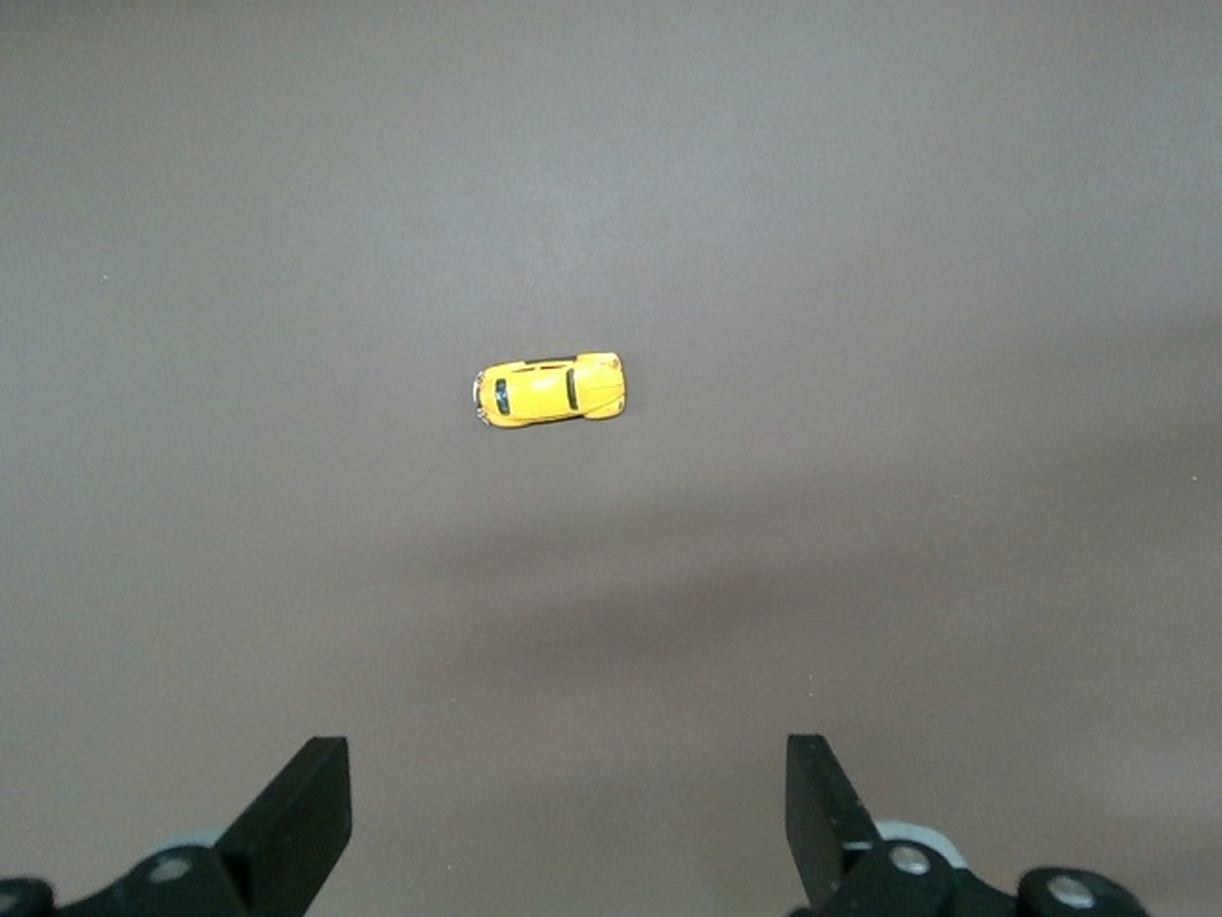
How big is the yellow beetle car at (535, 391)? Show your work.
Actual span ≈ 11.1 cm
Opposite edges: (474, 398), (626, 383)
Span in pixels = √((626 - 474)² + (398 - 383)²) = 153 px
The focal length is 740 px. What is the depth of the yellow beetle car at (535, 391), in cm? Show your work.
Distance from the camera = focal length · actual span / span in pixels = 740 · 11.1 / 153 = 53.7 cm
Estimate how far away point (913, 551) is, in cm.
58.4
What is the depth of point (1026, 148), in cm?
53.3
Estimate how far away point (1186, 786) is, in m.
0.62
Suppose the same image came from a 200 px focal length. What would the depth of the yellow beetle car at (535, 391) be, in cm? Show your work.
Distance from the camera = focal length · actual span / span in pixels = 200 · 11.1 / 153 = 14.5 cm
